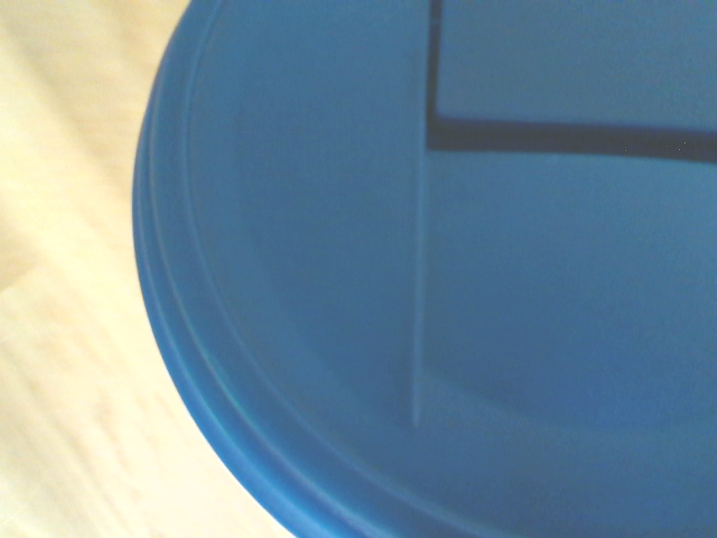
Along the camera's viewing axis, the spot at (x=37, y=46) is 40.6 cm out.
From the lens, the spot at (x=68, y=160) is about 41.2 cm away.
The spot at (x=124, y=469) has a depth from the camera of 41.9 cm.
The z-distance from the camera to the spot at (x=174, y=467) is 42.2 cm.
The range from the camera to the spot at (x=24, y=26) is 40.5 cm.
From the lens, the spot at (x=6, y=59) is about 40.6 cm away.
